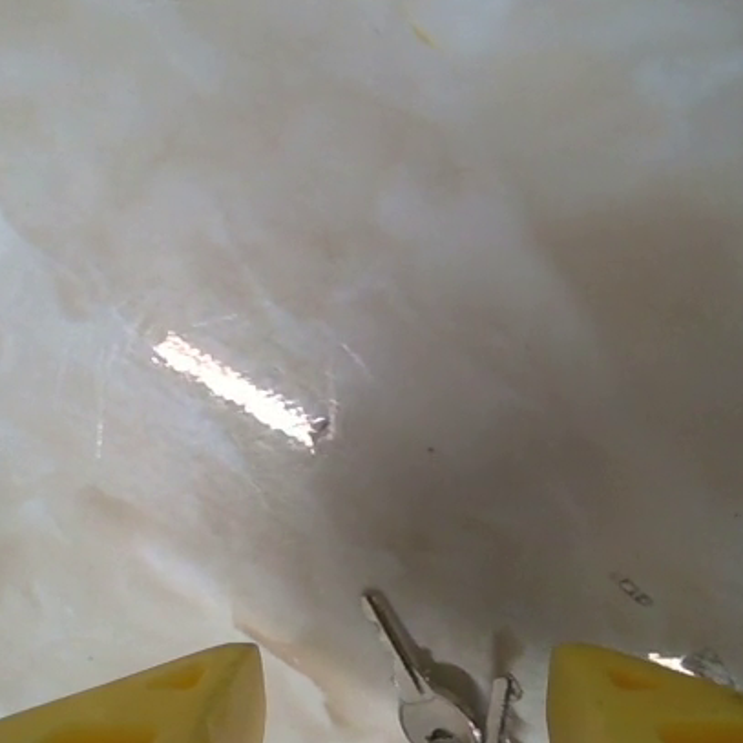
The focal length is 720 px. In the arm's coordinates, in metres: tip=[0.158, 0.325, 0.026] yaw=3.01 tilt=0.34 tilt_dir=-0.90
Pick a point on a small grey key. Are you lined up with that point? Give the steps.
Small grey key: at (431, 711)
Spot straight below the gripper: (434, 614)
Gap right in the image ≈ -0.001 m
Gap up in the image ≈ -0.017 m
Image right, in the arm's axes = (cos(yaw), sin(yaw)) = (cos(3.01), sin(3.01)) = (-0.991, 0.131)
Image up, in the arm's axes = (-sin(yaw), cos(yaw)) = (-0.131, -0.991)
Move = gap right · image right + gap up · image up = -0.001 · (-0.991, 0.131) + (-0.017) · (-0.131, -0.991) = (0.003, 0.017) m
Goal = tip + move = (0.158, 0.325) + (0.003, 0.017) = (0.161, 0.342) m
Length of the move = √(0.003² + 0.017²) = 0.017 m
Lined up (within 0.02 m)? 0.017 < 0.02, so yes
